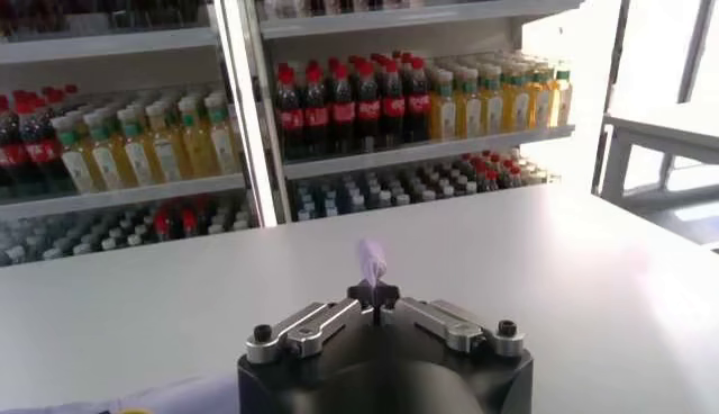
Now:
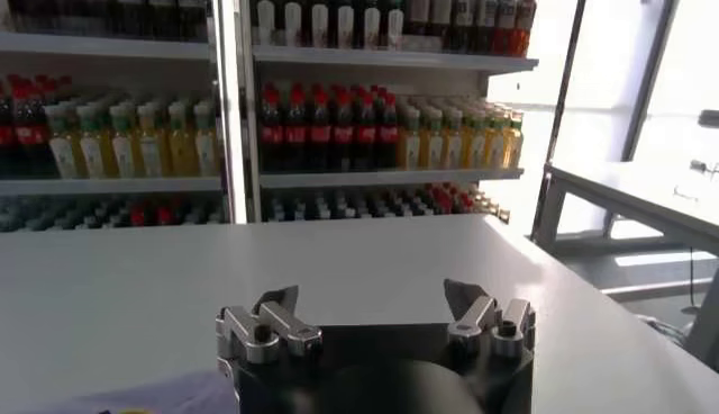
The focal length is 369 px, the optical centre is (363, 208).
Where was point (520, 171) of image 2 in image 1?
[571, 128]
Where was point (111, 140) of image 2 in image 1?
[124, 146]
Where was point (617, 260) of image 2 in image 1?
[677, 214]
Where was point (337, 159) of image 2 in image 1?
[364, 138]
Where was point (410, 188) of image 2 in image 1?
[446, 160]
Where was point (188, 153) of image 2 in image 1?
[205, 151]
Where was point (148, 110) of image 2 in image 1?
[157, 110]
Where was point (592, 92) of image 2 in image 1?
[639, 29]
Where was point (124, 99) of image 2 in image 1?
[131, 101]
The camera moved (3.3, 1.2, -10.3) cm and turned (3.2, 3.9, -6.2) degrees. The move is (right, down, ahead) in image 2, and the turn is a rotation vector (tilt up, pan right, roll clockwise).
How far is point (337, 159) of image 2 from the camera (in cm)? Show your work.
Match in image 1: (364, 138)
Lens distortion: small
Corrected for the turn = (364, 138) rotated by (-3.2, -3.9, 6.2) degrees = (345, 158)
Shift in x = 345 - 337 = 8 px, too small to triangulate
Depth ≈ 116.2 cm
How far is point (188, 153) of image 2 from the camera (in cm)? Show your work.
Match in image 1: (205, 151)
Lens distortion: small
Corrected for the turn = (205, 151) rotated by (-3.2, -3.9, 6.2) degrees = (182, 152)
Shift in x = 182 - 188 = -6 px, too small to triangulate
Depth ≈ 106.6 cm
